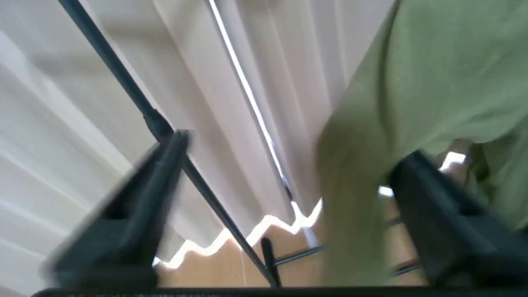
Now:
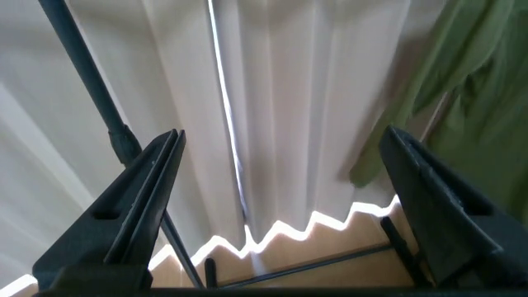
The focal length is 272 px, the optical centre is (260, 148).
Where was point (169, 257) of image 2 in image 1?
[228, 240]
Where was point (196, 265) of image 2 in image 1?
[253, 245]
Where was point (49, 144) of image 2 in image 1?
[112, 147]
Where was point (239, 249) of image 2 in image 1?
[291, 225]
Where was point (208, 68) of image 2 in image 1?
[222, 56]
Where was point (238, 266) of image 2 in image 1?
[292, 241]
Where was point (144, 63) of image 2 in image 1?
[170, 64]
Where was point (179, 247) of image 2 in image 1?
[224, 216]
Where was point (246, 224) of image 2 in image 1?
[293, 202]
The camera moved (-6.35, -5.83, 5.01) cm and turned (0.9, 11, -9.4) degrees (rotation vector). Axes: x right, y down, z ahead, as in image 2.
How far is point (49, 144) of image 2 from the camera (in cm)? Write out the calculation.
Match in image 1: (112, 147)
Lens distortion: small
Without the rotation = (112, 147) rotated by (-0.9, -11, 9.4) degrees = (38, 119)
Disparity in y = 119 − 144 = -25 px
Pixels from centre = 119 − 148 = -29 px
Depth = (focal length × move down − pixels from centre × move ahead) / disparity = (272 × (-5.83) − (-29) × 5.01) / (-25) = (-1585.76 − (-145.29)) / (-25) = -1440.47 / (-25) = 57.6 cm
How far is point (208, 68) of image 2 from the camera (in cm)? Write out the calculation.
Match in image 1: (222, 56)
Lens distortion: small
Without the rotation = (222, 56) rotated by (-0.9, -11, 9.4) degrees = (183, 48)
Disparity in x = 183 − 208 = -25 px
Pixels from centre = 183 − 260 = -77 px
Depth = (focal length × move right − pixels from centre × move ahead) / disparity = (272 × (-6.35) − (-77) × 5.01) / (-25) = (-1727.2 − (-385.77)) / (-25) = -1341.43 / (-25) = 53.7 cm
